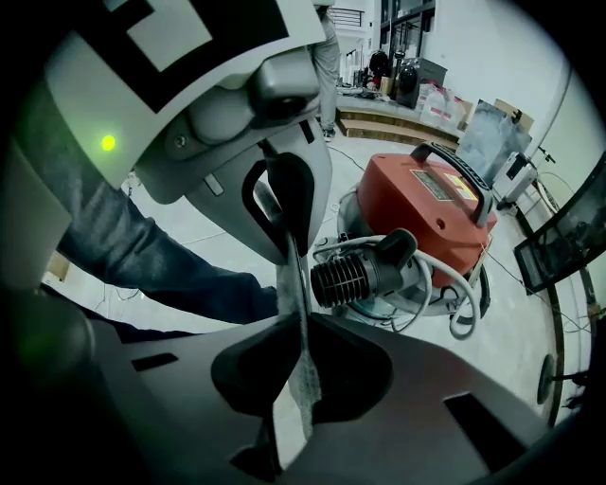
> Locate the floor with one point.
(347, 145)
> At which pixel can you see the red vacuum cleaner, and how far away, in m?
(431, 204), 0.121 m
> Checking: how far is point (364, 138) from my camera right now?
1.195 m
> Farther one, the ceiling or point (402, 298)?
not found
